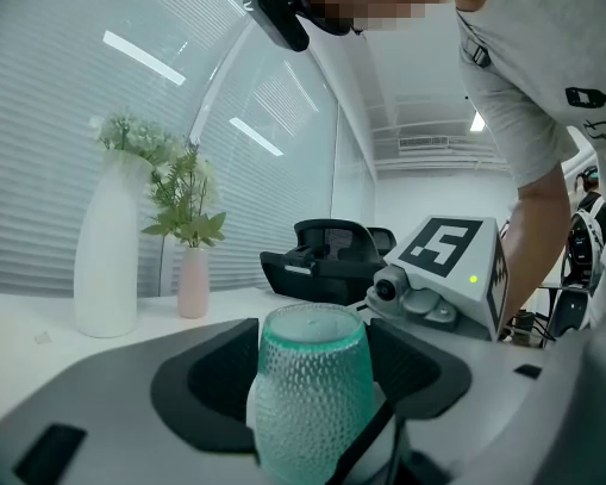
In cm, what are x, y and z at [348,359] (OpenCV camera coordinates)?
(2.0, 5.3, 7.2)

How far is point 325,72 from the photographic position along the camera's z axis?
4.315ft

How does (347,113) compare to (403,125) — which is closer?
(347,113)

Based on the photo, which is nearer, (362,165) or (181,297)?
(181,297)

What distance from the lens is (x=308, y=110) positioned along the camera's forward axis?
1125mm

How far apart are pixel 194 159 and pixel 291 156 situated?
2.600ft

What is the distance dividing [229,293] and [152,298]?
0.212m

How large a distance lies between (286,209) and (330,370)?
0.917 m

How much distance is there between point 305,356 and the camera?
0.237 feet

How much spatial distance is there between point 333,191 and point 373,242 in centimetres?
113.0

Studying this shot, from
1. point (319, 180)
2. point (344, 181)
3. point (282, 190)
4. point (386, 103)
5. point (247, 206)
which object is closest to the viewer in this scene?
point (247, 206)

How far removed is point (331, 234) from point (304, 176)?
26.59 inches

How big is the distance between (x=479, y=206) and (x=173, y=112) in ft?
14.596

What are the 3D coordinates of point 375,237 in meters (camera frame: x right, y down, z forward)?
(0.502, -0.032, 1.178)

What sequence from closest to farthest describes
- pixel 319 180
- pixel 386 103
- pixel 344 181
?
pixel 319 180 < pixel 344 181 < pixel 386 103

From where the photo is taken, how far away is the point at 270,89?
2.508 feet

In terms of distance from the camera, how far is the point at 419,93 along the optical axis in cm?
207.8

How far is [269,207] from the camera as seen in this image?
0.831 metres

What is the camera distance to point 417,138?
8.685 feet

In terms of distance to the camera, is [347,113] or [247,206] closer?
[247,206]

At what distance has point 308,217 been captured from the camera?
46.21 inches

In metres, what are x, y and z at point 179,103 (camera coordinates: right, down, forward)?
(-0.395, -0.430, 0.413)

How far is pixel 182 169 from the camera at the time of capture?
0.263m
